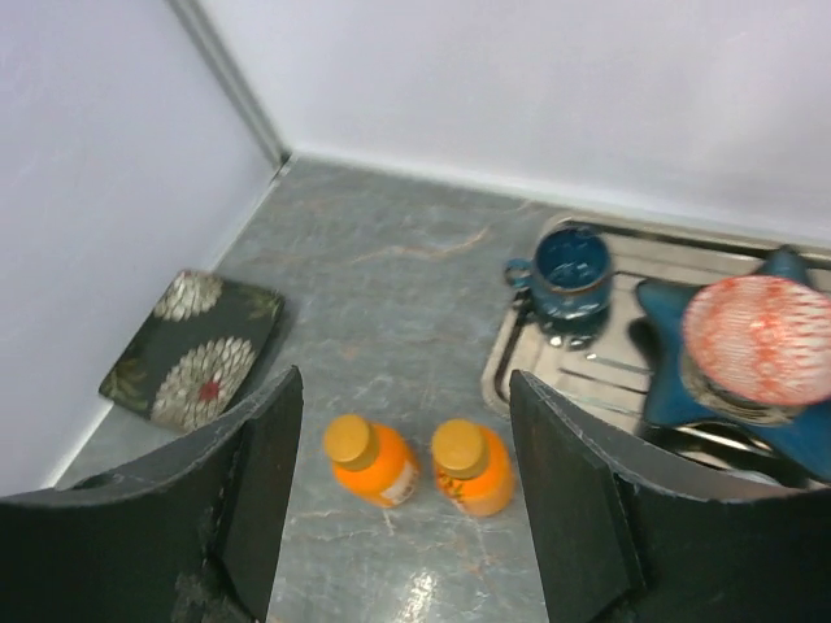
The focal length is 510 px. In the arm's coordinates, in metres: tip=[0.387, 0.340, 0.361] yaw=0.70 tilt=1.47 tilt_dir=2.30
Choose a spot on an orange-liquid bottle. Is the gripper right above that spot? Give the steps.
Orange-liquid bottle: at (373, 461)
Going straight down, the gripper lands at: (515, 560)
Offset right in the image ≈ -0.095 m
Offset up in the image ≈ 0.063 m
Image right, in the arm's axes = (cos(yaw), sin(yaw)) = (cos(0.70), sin(0.70)) = (0.765, 0.644)
Image up, in the arm's axes = (-sin(yaw), cos(yaw)) = (-0.644, 0.765)
Move = offset right × image right + offset up × image up = -0.095 × (0.765, 0.644) + 0.063 × (-0.644, 0.765) = (-0.113, -0.013) m
Target = tip + move = (0.387, 0.340) + (-0.113, -0.013) = (0.274, 0.327) m
Length of the move = √((-0.113)² + (-0.013)²) = 0.114 m
Lined up (within 0.02 m)? 0.114 ≥ 0.02, so no
